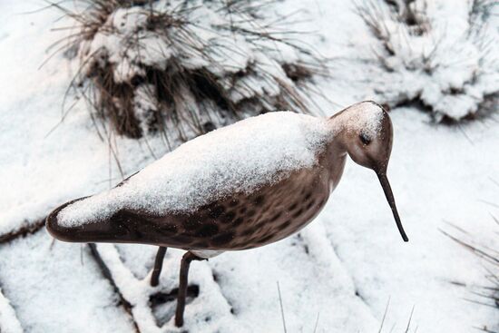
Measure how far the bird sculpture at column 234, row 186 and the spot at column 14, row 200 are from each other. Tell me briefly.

Roughly 13.7 inches.

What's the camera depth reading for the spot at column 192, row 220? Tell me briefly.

About 25.5 inches.

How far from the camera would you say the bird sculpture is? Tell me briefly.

Roughly 25.7 inches from the viewpoint.

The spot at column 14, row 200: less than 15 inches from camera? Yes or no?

No

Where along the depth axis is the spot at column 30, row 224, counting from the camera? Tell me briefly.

About 35.0 inches.

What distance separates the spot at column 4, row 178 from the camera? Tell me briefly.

Its depth is about 36.7 inches.

